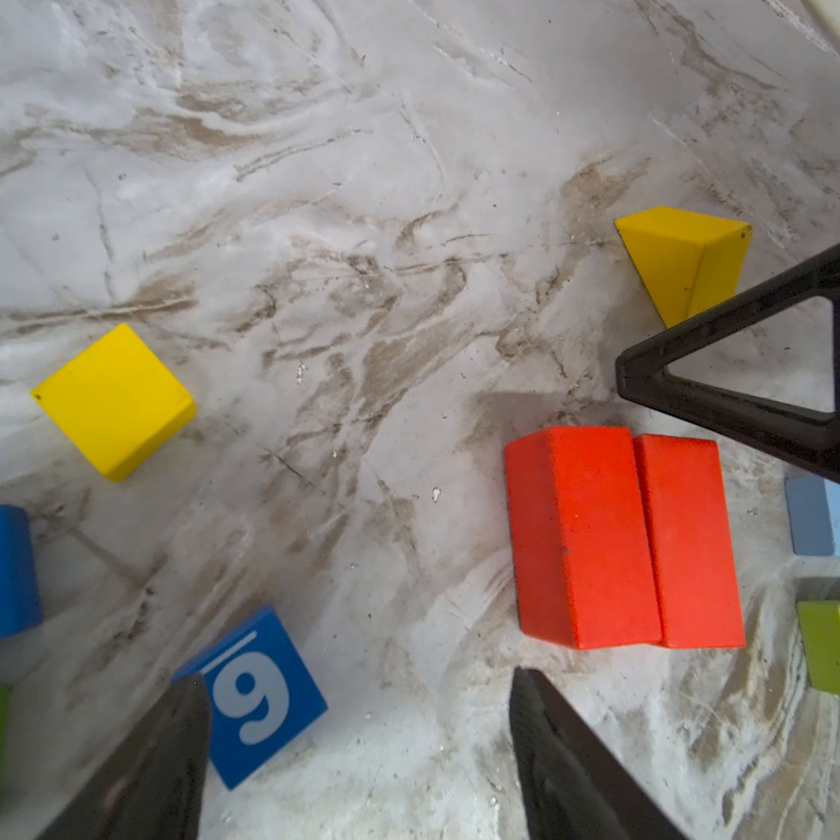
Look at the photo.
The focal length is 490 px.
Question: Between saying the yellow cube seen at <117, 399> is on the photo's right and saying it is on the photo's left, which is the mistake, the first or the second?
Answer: The first

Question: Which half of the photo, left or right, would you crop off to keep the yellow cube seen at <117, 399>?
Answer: Right

